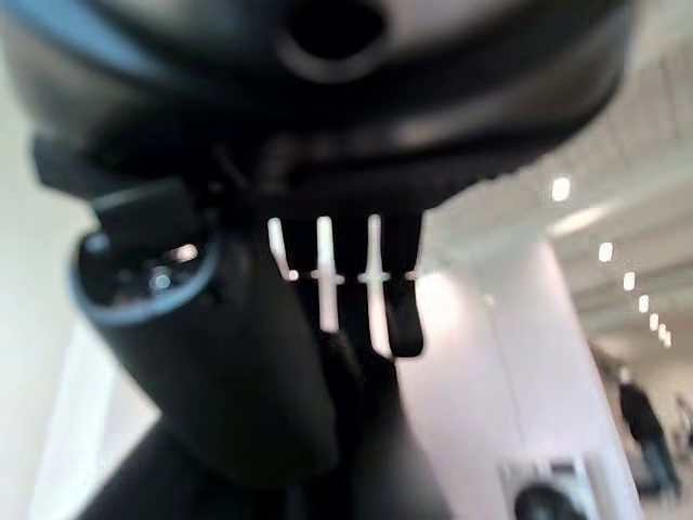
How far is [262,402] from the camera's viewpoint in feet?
0.21

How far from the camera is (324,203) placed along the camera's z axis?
6.9cm

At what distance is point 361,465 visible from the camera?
7.2 cm

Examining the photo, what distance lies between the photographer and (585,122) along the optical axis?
6.2cm

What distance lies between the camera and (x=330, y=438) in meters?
0.08

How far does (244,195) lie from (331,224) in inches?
1.87

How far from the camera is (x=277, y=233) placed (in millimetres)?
110

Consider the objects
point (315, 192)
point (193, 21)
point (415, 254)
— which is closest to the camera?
point (193, 21)

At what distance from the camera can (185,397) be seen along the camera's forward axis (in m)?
0.06

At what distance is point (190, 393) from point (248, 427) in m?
0.01

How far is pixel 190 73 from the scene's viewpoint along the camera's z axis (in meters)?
0.04

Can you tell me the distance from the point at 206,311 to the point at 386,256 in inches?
2.85

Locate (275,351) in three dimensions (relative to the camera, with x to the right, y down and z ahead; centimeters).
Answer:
(-1.4, 1.6, 6.4)

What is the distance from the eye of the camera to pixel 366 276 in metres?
0.12

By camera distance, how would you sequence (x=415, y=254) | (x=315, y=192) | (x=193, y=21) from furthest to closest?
(x=415, y=254) > (x=315, y=192) > (x=193, y=21)

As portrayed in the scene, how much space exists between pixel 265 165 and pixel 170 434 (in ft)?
0.20

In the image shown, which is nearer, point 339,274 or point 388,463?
point 388,463

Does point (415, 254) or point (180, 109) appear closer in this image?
point (180, 109)

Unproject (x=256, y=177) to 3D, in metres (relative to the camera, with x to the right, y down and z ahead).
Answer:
(-0.015, -0.016, 0.057)

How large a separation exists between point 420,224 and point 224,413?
0.08 meters

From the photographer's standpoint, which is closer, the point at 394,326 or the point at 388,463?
the point at 388,463

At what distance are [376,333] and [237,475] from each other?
6.0 centimetres

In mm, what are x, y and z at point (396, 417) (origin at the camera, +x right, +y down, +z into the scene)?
(13, 37, 83)
